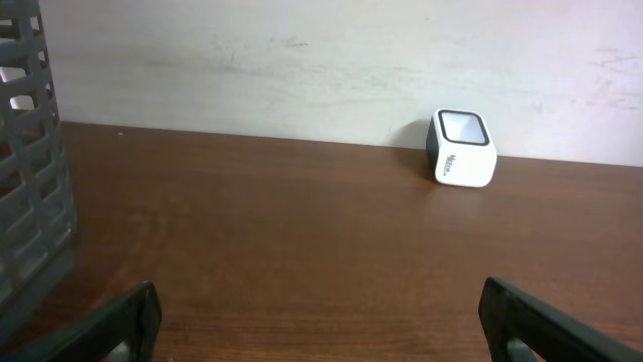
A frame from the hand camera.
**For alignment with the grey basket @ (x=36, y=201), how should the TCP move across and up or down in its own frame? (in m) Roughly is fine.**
You'd move 0.22 m to the left and 0.05 m down.

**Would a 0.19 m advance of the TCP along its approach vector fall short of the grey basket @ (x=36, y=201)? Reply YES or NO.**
NO

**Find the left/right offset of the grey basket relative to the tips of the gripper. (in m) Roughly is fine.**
For the grey basket: 0.22 m to the left.

